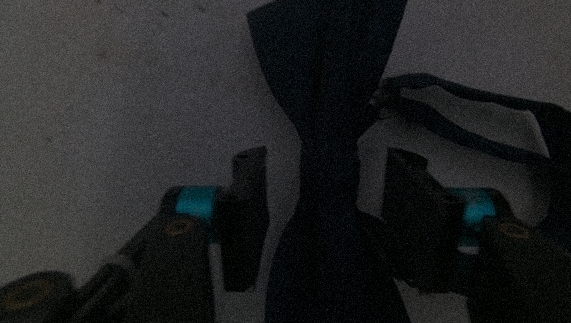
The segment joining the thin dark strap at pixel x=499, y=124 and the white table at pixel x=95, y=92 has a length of 15.2 centimeters.
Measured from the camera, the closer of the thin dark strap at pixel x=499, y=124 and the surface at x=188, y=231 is the surface at x=188, y=231.
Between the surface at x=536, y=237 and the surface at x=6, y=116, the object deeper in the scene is the surface at x=6, y=116.
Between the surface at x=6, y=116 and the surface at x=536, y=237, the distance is 16.9 centimeters.
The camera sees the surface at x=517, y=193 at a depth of 11.7 centimeters.
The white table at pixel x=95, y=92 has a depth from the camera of 12.0 centimeters.
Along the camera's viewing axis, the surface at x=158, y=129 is 12.0 centimeters out.
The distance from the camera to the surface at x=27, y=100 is 12.1 centimeters.
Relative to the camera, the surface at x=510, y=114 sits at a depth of 11.6 centimeters.
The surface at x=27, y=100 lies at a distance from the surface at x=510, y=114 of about 18.2 centimeters.
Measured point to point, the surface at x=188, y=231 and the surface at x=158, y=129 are 6.5 centimeters apart.
